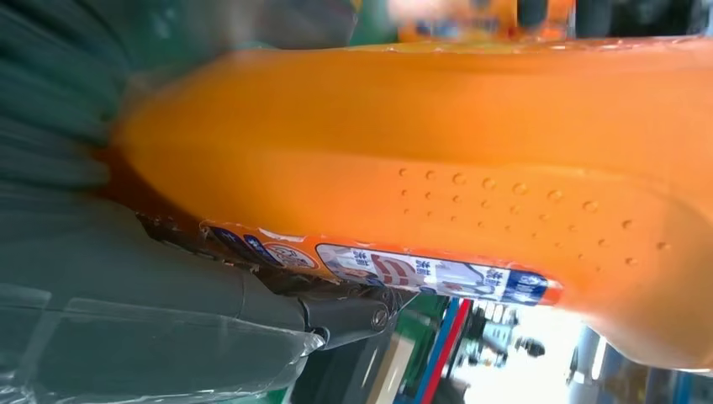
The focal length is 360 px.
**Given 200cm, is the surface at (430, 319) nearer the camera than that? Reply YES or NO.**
NO

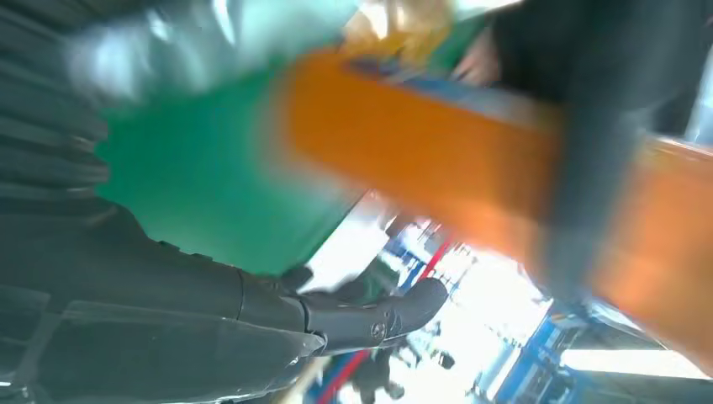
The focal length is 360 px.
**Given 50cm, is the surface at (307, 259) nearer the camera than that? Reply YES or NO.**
NO

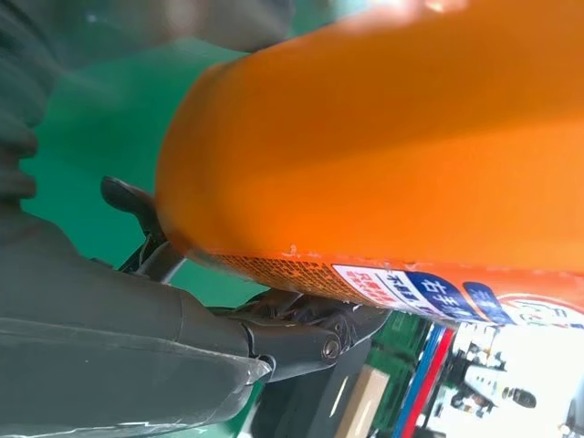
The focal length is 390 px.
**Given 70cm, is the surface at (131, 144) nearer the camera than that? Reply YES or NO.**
YES

